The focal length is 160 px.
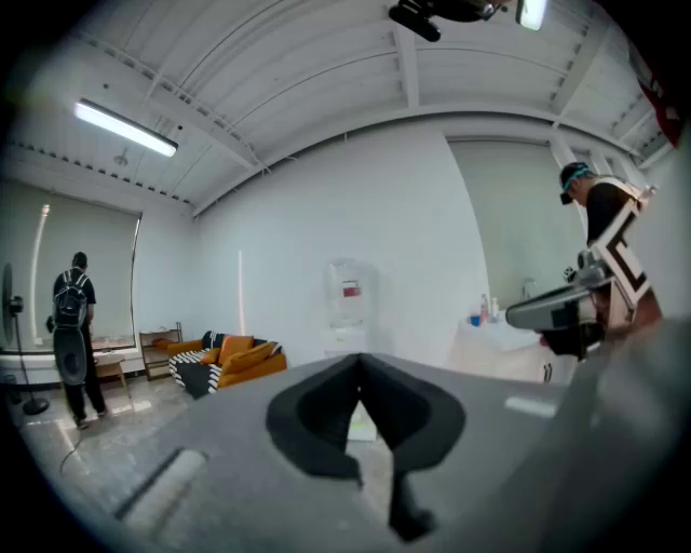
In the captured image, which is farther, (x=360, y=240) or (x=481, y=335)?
(x=360, y=240)

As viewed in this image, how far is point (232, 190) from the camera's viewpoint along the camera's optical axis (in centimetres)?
207.7

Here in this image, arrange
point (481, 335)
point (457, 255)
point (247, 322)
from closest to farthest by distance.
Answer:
1. point (481, 335)
2. point (457, 255)
3. point (247, 322)

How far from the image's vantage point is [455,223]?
1150 millimetres

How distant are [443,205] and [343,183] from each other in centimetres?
94.3

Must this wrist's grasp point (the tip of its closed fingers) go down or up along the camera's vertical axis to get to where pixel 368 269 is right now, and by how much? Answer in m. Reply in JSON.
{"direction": "up", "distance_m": 0.102}

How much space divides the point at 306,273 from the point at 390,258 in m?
0.781

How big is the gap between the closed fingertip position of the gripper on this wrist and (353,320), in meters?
1.021

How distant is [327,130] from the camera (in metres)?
1.400

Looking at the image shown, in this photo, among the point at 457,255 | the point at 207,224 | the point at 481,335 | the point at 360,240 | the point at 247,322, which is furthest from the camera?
the point at 207,224

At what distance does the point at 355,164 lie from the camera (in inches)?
57.41

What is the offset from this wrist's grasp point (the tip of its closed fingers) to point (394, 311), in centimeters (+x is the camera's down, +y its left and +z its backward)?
(23.0, -31.4, -112.5)

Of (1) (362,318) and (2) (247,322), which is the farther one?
(2) (247,322)

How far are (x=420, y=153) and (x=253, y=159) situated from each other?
6.422 feet

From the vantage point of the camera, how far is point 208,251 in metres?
2.111

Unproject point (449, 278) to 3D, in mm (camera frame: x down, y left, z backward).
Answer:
(20, -731, -1134)

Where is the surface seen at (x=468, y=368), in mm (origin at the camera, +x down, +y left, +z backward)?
(649, -794, -900)

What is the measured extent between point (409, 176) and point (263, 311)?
198.6 cm

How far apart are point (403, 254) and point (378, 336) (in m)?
0.686

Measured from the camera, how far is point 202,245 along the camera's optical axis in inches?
86.99

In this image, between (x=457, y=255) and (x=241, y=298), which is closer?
(x=457, y=255)

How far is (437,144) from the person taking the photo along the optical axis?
122.9 centimetres

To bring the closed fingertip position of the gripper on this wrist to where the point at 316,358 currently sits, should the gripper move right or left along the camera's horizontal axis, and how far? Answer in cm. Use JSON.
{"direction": "left", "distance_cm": 34.5}

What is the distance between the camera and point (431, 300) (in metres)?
1.161

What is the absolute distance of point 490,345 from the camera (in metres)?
0.657

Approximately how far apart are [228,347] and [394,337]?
5.840 ft

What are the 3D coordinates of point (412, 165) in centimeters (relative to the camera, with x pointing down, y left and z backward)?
(-101.2, -54.8, -128.6)
